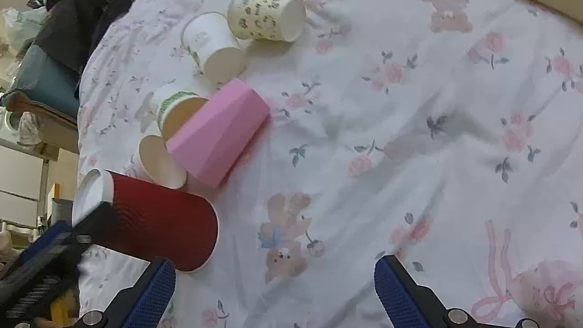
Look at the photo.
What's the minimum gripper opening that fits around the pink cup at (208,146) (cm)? 5.7 centimetres
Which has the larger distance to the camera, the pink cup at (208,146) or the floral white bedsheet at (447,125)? the pink cup
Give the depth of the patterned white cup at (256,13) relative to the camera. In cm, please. 26.8 centimetres
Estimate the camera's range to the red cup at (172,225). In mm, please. 231 millimetres
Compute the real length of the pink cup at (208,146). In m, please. 0.095 metres
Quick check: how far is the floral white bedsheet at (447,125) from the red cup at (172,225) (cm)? 24.0 centimetres
